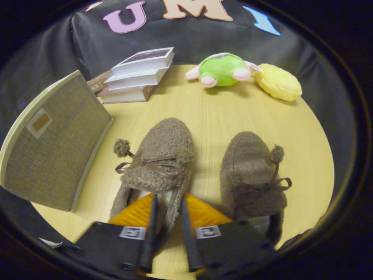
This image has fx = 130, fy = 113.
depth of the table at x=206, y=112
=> Estimated at 27.7 cm.
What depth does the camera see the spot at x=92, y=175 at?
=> The camera is 19.4 cm from the spot at x=92, y=175.
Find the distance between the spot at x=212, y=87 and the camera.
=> Somewhere near 33.8 cm.
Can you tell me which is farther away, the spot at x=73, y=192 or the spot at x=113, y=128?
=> The spot at x=113, y=128 lies farther out.
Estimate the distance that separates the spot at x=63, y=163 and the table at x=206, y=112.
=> The distance is about 30.8 cm.
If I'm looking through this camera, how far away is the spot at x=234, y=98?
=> It's about 30.6 cm away.
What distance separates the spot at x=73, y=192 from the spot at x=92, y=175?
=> I get 6.3 cm.
